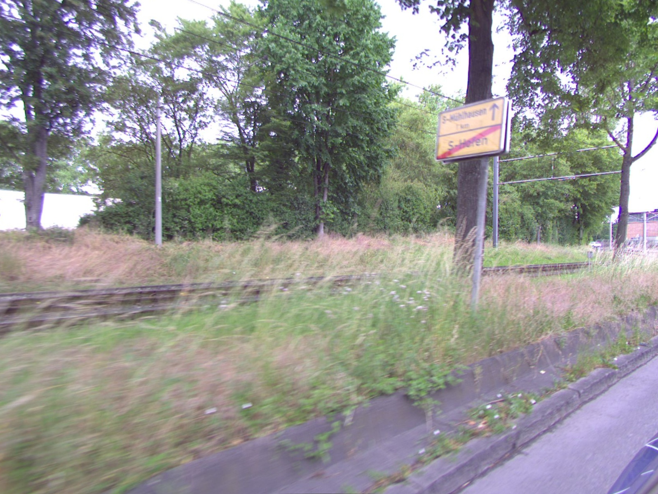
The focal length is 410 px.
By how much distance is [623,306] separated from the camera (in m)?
6.26

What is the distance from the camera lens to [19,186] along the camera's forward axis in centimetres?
1382

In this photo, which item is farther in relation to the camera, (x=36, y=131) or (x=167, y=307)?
(x=36, y=131)

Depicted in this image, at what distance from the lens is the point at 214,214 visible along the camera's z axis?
17.8 meters

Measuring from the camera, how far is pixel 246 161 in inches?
791

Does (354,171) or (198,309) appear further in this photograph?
(354,171)

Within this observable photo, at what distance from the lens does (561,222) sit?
4401 cm

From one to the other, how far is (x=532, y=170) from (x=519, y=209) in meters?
5.18

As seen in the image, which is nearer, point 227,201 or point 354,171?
point 227,201

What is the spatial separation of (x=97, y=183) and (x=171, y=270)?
8866 mm

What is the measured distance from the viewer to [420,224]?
91.4ft

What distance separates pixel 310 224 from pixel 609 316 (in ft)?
51.9

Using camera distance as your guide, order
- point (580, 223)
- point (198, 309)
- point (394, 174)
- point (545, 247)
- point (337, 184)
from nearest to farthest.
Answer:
point (198, 309), point (337, 184), point (394, 174), point (545, 247), point (580, 223)

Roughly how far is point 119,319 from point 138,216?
9.34 m

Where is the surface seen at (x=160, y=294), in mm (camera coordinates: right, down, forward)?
(-4963, 1331, 12045)

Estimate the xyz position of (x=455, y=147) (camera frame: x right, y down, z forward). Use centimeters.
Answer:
(152, -116, 492)

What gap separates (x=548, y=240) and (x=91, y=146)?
40.7m

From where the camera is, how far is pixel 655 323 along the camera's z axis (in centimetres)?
656

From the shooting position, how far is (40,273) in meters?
12.1

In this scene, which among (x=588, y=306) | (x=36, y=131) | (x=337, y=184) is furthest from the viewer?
(x=337, y=184)

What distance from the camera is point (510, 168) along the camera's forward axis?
40.9 metres

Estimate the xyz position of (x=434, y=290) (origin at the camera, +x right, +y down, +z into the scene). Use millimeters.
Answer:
(1247, 486, 4820)

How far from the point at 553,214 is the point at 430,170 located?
16207 millimetres
